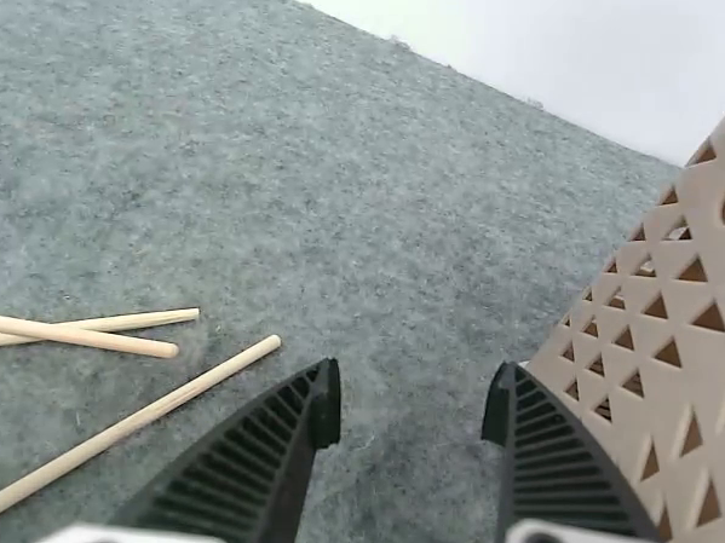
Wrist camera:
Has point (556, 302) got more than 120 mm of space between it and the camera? yes
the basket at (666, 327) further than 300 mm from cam no
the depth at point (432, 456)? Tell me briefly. 191 mm.
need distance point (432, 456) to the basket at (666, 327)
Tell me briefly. The distance is about 90 mm.
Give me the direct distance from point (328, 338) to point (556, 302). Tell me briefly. approx 105 mm
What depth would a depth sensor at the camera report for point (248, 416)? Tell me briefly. The depth is 107 mm.
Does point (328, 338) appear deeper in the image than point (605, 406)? yes
